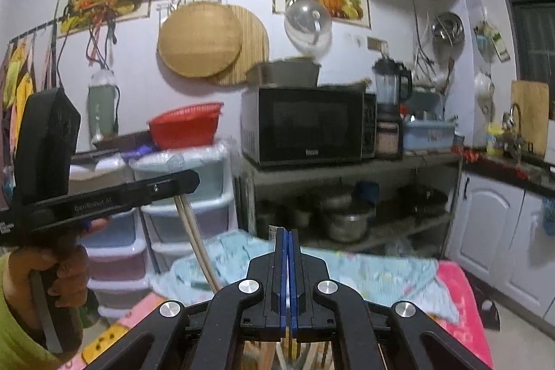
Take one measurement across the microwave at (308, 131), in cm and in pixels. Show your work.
Real size ≈ 26.3 cm
Endpoints: (308, 88), (308, 164)
Apparent size = 164 - 88 = 76 px
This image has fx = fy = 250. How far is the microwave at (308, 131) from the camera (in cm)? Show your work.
Distance from the camera = focal length × real size / apparent size = 250 × 26.3 / 76 = 86.5 cm
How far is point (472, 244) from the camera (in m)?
1.125
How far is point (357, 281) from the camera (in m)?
0.558
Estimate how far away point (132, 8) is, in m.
0.819
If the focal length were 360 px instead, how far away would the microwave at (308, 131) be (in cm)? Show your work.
Distance from the camera = focal length × real size / apparent size = 360 × 26.3 / 76 = 124.6 cm
